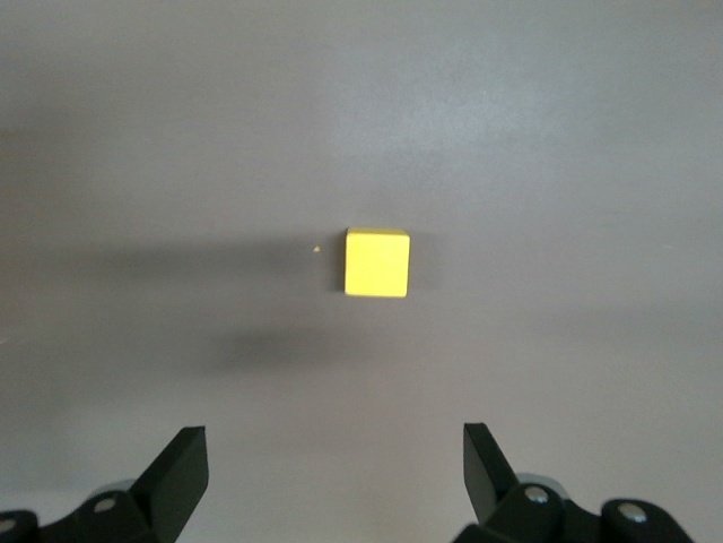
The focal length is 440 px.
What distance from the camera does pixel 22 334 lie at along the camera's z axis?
1.334 ft

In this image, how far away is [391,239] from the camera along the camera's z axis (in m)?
0.333

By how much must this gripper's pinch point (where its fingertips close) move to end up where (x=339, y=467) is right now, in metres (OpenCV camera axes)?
(-0.014, 0.133, 0.269)

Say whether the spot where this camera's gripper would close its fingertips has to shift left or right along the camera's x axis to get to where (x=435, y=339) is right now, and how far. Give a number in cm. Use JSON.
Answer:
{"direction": "right", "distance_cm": 7.6}

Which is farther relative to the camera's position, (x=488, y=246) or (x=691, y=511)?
(x=691, y=511)

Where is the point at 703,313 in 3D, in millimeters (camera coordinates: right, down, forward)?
(308, 37, 393)

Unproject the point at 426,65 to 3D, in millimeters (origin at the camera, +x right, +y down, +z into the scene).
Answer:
(50, -168, 351)

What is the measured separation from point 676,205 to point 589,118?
0.109 m

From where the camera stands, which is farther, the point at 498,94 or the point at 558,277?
the point at 558,277

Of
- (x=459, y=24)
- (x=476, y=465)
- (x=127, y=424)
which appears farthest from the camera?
(x=127, y=424)

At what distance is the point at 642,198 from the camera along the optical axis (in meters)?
0.372

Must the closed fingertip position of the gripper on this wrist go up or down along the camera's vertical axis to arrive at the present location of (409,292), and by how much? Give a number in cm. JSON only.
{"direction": "up", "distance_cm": 4.3}

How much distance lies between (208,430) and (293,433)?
83 mm

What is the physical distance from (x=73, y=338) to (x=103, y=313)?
4.0 centimetres

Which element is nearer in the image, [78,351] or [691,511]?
[78,351]

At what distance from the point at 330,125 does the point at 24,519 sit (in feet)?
1.059

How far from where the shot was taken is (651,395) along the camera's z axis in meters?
0.411

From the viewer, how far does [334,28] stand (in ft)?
1.136

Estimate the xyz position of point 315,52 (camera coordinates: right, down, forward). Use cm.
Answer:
(-3.9, -17.8, 35.1)

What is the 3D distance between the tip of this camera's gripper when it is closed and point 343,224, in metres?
0.240

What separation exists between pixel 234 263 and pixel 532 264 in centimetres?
26.4

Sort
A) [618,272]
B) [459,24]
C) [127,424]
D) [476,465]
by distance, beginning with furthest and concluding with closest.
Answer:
1. [127,424]
2. [618,272]
3. [459,24]
4. [476,465]

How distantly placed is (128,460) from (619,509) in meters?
0.468

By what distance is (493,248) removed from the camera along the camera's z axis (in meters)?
0.383

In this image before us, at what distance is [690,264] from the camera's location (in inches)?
15.08

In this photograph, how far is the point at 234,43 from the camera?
13.77 inches

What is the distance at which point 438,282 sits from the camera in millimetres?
391
